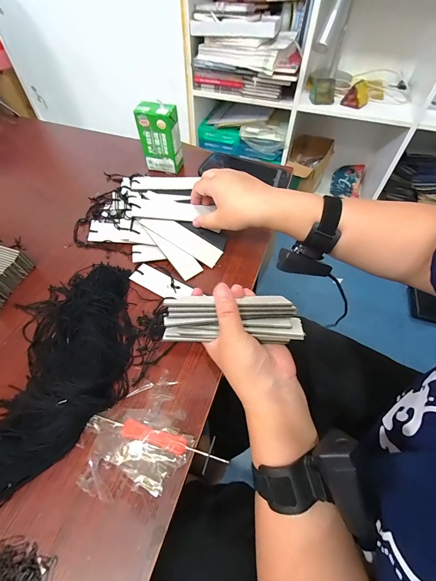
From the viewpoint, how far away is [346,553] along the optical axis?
8.35 inches

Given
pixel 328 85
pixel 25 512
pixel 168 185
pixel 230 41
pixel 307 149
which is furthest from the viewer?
pixel 307 149

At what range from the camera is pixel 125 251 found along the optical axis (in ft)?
1.339

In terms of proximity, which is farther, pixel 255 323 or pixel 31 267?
pixel 31 267

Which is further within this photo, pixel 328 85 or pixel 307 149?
pixel 307 149

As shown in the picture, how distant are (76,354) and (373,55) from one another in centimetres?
181.4

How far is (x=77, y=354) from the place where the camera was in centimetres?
28.6

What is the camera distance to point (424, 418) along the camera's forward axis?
9.18 inches

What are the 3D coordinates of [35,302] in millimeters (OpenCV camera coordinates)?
(-239, 16, 350)

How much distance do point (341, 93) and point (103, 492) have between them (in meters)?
1.617

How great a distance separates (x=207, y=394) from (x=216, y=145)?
141.6 cm

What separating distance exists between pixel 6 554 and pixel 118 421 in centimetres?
12.1

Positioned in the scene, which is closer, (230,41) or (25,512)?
(25,512)

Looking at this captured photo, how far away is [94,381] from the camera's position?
0.262 metres

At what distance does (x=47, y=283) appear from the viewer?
1.224 feet

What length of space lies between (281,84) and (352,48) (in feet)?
1.814

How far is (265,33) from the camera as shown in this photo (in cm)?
98.7

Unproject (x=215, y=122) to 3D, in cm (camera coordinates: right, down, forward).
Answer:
(-1.5, -86.2, 137.2)

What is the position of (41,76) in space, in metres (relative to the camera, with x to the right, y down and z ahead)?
(-0.932, -1.130, 1.410)

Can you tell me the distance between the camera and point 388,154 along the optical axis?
62.29 inches

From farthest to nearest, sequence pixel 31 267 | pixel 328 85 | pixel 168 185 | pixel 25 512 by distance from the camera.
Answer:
pixel 328 85 → pixel 168 185 → pixel 31 267 → pixel 25 512

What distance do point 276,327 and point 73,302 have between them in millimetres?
248

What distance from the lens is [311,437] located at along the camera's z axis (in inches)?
9.40
